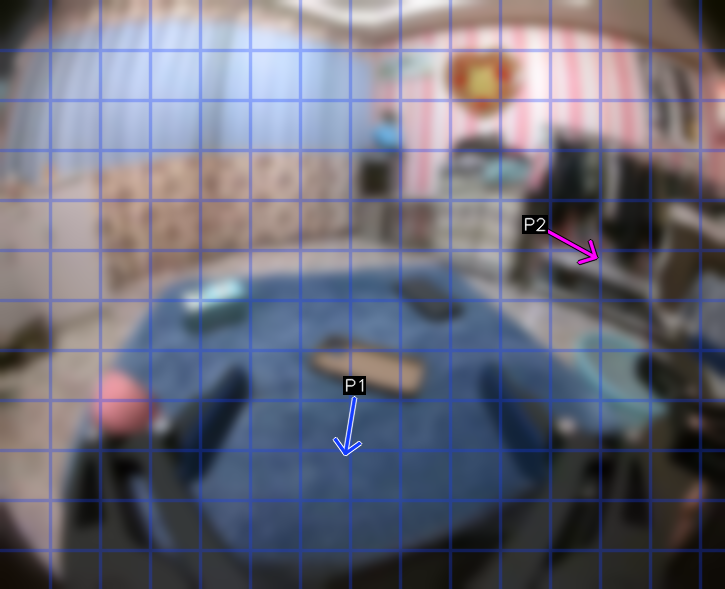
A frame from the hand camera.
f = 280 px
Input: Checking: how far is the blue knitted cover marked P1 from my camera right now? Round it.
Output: 24 cm
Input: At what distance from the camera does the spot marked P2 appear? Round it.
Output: 163 cm
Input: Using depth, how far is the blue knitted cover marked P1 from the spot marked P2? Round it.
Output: 236 cm
